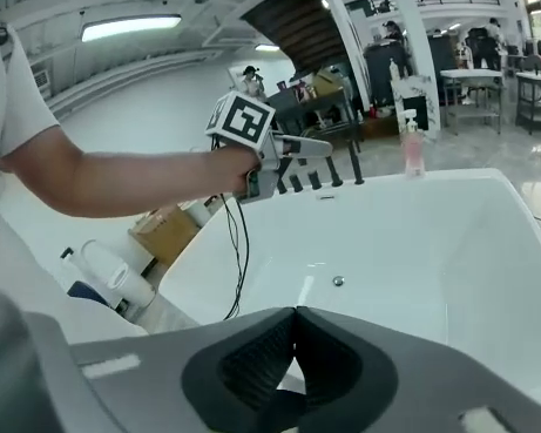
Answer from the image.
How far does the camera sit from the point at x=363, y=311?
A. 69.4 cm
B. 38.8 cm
A
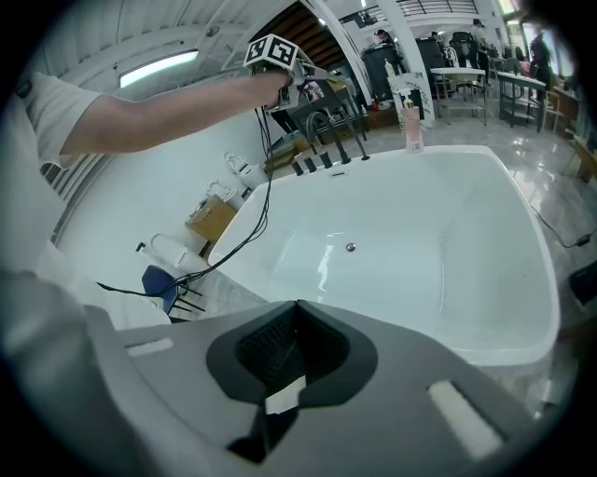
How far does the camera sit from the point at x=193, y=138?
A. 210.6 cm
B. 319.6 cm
A
